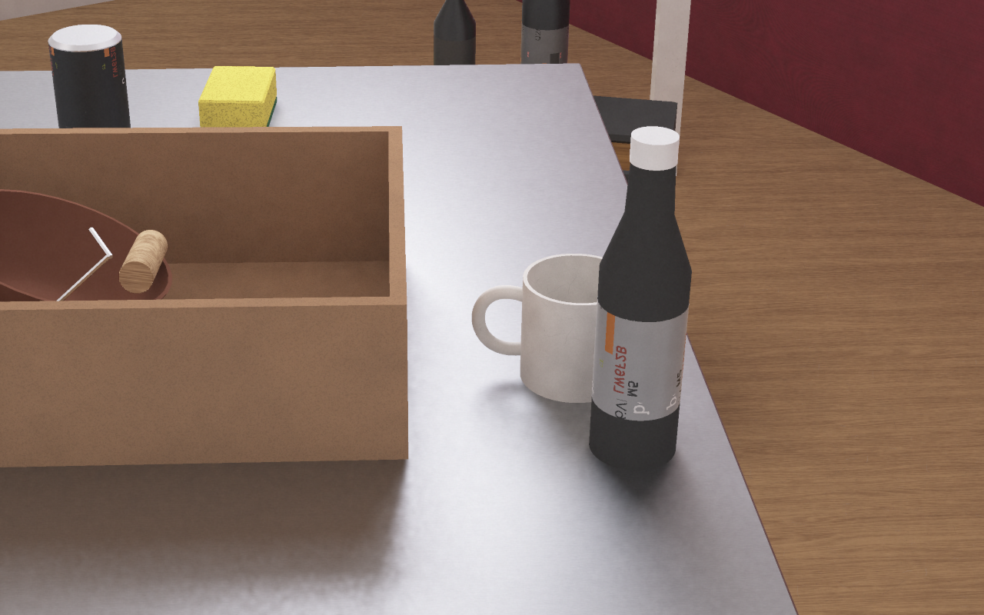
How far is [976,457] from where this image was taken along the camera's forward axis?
2739 mm

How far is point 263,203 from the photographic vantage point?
127.6 centimetres

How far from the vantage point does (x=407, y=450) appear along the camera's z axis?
105.5 cm

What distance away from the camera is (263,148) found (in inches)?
49.34

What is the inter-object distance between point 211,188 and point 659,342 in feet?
1.451

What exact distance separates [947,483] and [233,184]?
176.0 cm

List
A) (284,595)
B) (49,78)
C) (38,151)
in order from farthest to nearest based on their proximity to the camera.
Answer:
1. (49,78)
2. (38,151)
3. (284,595)

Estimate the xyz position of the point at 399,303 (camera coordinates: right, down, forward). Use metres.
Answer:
(-0.060, -0.003, 1.002)

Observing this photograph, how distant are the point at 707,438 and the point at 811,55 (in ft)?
9.998

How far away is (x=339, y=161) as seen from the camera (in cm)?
126.2

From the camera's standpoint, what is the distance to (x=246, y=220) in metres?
1.283

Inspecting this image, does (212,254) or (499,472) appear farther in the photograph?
(212,254)

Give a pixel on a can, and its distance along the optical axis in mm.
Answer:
[89,78], 1423 mm

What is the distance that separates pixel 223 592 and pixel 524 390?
11.70 inches

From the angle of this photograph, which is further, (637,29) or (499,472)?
(637,29)

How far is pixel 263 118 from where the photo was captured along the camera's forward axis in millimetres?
1535

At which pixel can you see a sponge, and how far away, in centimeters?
(238, 97), 153.5 centimeters

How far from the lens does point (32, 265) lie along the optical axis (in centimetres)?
117.5

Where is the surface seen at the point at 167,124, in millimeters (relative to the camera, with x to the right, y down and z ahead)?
(-327, -185, 1570)
